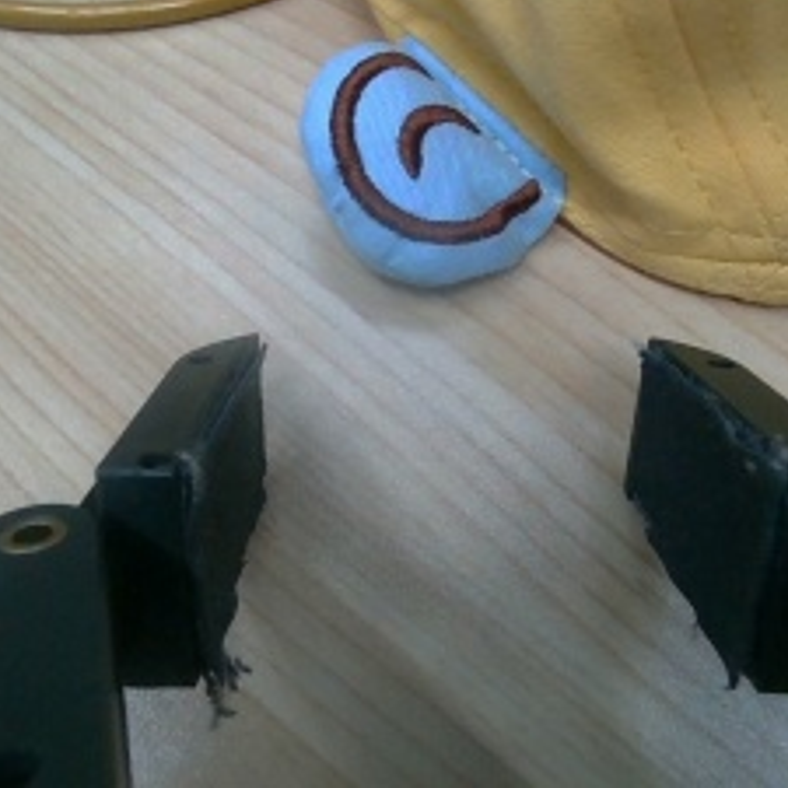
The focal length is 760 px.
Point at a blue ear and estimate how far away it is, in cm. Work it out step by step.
Position in the image: (443, 194)
Edge pixels: (318, 82), (516, 265)
Apparent size = √((516 - 318)² + (265 - 82)²) = 270 px
Real size ≈ 4.3 cm
Depth = focal length · real size / apparent size = 760 · 4.3 / 270 = 12.1 cm
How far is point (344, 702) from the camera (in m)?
0.097
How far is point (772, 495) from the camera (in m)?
0.068
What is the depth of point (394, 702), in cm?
9.7
